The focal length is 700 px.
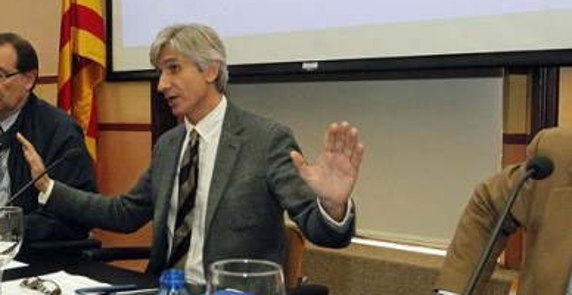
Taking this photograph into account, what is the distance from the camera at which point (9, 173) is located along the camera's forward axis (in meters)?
2.72

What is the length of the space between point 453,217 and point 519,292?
1.27 metres

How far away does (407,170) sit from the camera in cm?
291

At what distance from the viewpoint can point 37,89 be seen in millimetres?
4334

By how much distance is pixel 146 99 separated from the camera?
3681mm

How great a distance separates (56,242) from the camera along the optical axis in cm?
213

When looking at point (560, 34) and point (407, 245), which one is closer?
point (560, 34)

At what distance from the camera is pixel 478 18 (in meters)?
2.45

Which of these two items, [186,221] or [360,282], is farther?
[360,282]

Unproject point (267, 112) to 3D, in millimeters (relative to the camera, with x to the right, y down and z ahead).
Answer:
(-89, -165, 3350)

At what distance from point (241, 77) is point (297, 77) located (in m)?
0.26

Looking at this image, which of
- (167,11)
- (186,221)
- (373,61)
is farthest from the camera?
(167,11)

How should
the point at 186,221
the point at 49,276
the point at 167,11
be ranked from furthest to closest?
1. the point at 167,11
2. the point at 186,221
3. the point at 49,276

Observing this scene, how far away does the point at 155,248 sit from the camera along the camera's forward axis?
2.19 metres

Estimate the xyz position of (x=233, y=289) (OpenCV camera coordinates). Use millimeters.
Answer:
(-63, 170, 825)

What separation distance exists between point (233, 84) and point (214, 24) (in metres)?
0.32

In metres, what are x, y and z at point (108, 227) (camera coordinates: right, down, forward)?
(-0.59, 0.27, 2.31)

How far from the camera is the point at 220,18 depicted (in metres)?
3.23

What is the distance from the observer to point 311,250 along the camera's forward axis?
301 centimetres

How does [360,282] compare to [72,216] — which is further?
[360,282]

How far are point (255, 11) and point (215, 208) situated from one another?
1.26 m

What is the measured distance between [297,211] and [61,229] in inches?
35.3

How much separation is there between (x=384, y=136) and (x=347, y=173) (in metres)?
1.40
